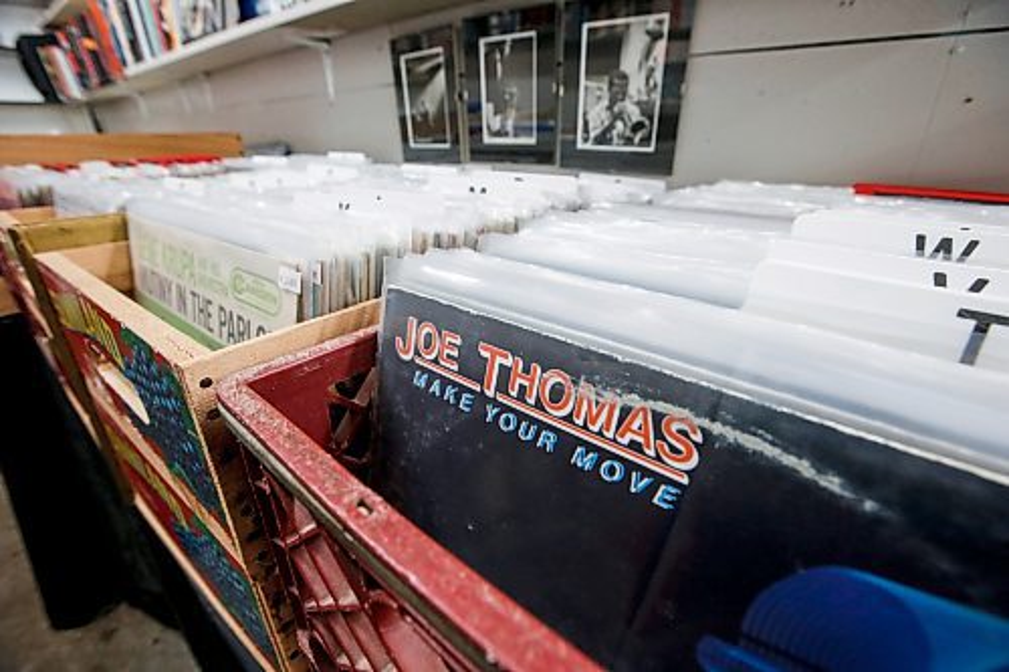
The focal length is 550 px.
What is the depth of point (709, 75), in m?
1.04
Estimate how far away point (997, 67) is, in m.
0.81
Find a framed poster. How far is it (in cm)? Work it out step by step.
Position in the image: (426, 95)
Endpoints: (420, 33), (432, 160)
Size in the image = √((432 - 420)² + (160 - 33)²) = 128 px
Physical size ≈ 35.0 cm
Depth = focal length · physical size / size in the image = 550 · 35.0 / 128 = 150.4 cm
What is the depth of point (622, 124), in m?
1.16
